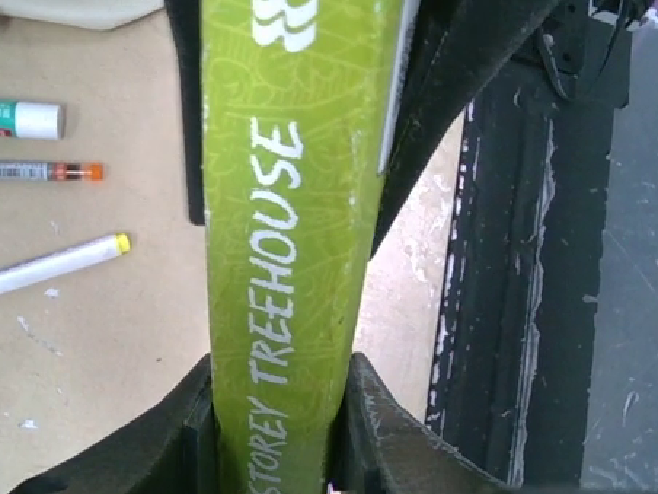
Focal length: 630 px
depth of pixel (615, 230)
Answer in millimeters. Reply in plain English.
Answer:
The distance between the lens and pixel (615, 230) is 444 millimeters.
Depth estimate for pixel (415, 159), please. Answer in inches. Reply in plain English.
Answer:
Measured from the camera, pixel (415, 159) is 4.3 inches away.
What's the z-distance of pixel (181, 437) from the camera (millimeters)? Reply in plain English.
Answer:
From the viewpoint of this photo, pixel (181, 437) is 91 millimeters away.
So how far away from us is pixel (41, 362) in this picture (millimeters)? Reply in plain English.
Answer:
From the viewpoint of this photo, pixel (41, 362) is 335 millimeters away.
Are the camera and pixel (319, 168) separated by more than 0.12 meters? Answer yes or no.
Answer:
No
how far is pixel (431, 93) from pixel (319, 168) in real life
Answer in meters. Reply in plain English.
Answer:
A string stretched from pixel (319, 168) to pixel (431, 93) would measure 0.028 meters.
